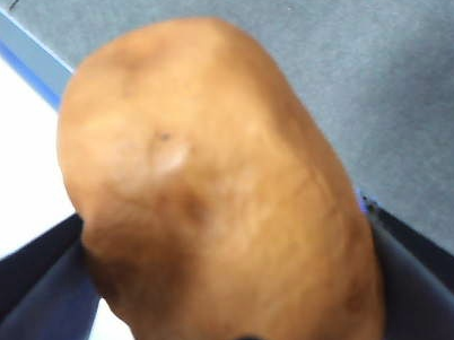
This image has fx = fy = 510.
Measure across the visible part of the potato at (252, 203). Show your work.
Physical size ≈ 5.2 cm
Opposite edges: (87, 253), (346, 175)
Size in the image = √((346 − 87)² + (253 − 175)²) = 270 px
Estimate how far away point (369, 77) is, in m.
0.267
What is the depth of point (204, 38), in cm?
9.9
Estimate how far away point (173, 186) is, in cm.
8.5
